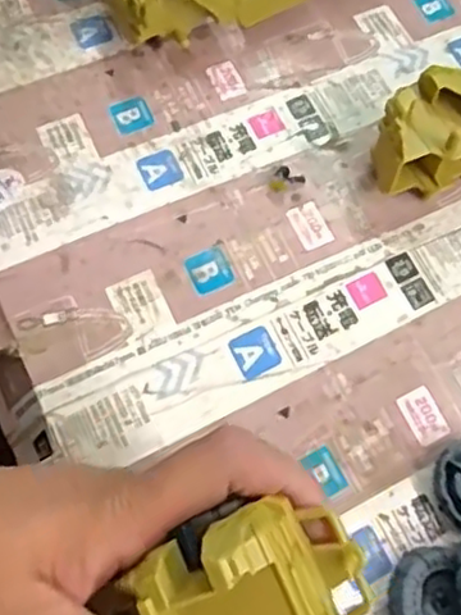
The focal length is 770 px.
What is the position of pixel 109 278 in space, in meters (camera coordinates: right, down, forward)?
(-0.058, -0.014, 0.368)

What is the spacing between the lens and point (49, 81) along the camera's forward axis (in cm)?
40.1

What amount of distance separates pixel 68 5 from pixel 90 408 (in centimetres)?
22.8

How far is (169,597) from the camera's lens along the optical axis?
0.244 metres

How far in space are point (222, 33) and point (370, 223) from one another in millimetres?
138

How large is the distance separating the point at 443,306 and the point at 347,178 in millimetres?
80

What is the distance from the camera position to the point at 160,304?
364mm

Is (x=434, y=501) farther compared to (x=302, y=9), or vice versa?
(x=302, y=9)

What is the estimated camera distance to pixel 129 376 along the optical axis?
1.155 ft

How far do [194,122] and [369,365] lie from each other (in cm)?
15.3

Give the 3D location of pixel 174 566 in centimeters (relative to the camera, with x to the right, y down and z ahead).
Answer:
(-1.7, 7.9, 25.3)

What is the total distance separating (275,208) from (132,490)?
0.560 ft

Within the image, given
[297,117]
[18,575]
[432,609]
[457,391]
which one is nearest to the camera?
[18,575]

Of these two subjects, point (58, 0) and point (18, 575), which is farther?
point (58, 0)

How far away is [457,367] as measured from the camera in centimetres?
36.9

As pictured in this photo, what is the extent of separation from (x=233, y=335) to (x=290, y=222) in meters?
0.064

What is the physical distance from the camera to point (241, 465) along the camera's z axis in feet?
0.866

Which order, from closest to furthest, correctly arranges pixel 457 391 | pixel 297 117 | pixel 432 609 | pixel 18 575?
pixel 18 575, pixel 432 609, pixel 457 391, pixel 297 117

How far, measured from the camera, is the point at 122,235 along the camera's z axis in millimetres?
374

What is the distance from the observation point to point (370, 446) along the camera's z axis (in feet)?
1.164

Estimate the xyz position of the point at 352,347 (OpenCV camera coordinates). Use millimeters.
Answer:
(57, 18, 367)

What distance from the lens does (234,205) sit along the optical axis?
1.258 feet
